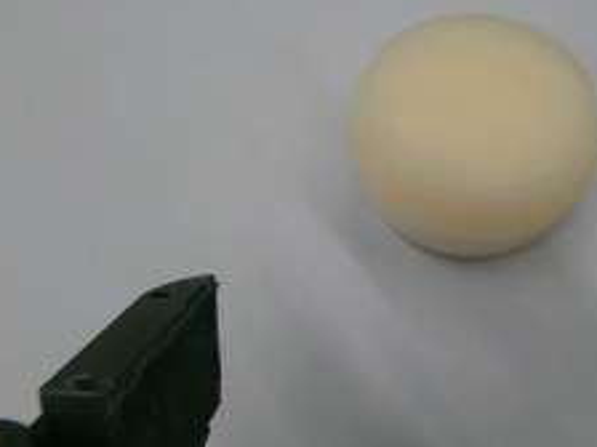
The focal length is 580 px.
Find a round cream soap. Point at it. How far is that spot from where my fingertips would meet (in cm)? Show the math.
Where the fingertips would meet: pixel (415, 299), depth ≈ 11.2 cm
Round cream soap: pixel (478, 134), depth ≈ 14.4 cm
Forward = object depth - fingertip depth = 14.4 - 11.2 = 3.2 cm
Right of the fingertips ≈ 1.8 cm
Down from the fingertips ≈ -3.9 cm
Distance = sqrt(forward^2 + right^2 + down^2) = sqrt(3.2^2 + 1.8^2 + (-3.9)^2) = 5.4 cm
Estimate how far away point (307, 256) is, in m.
0.165
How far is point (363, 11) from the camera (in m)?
0.206
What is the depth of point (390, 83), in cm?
15.2
